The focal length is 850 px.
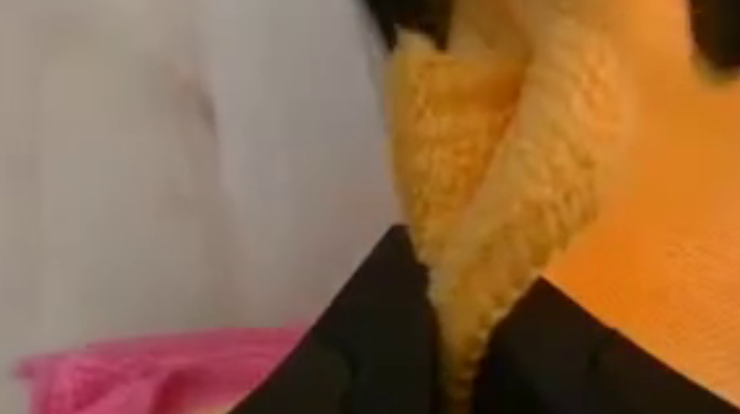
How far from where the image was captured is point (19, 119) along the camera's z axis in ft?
0.76

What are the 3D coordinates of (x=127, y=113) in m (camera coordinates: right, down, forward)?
(-0.068, -0.026, 0.235)

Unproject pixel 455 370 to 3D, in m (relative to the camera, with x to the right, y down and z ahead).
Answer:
(0.008, 0.016, 0.086)

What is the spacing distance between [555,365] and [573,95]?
37 mm

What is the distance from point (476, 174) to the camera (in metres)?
0.10

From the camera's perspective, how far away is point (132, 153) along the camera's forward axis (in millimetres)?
228

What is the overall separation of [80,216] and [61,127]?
29 millimetres

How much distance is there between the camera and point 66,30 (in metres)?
0.25

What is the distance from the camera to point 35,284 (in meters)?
0.21

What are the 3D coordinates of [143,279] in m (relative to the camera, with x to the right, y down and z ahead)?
(-0.055, 0.017, 0.210)

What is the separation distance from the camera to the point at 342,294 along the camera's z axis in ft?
0.28

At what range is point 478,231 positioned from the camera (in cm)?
9.1

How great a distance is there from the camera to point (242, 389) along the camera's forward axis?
0.626ft

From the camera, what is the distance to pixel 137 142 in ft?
0.75

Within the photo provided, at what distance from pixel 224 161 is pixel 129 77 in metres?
0.04

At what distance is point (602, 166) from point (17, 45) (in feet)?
0.66
